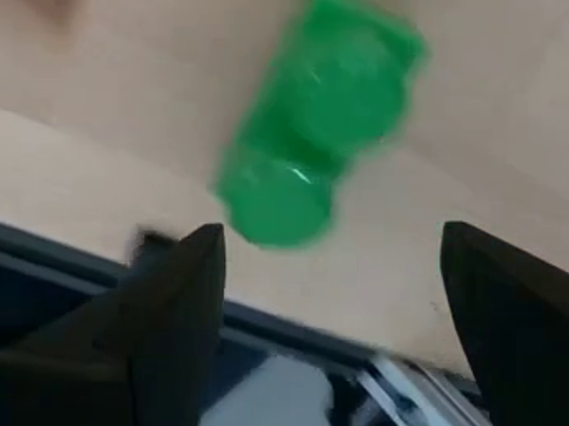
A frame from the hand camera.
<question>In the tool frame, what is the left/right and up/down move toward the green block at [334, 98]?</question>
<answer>Right by 0.1 cm, then up by 2.5 cm</answer>
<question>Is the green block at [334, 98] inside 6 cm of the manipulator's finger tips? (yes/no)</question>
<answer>Yes</answer>
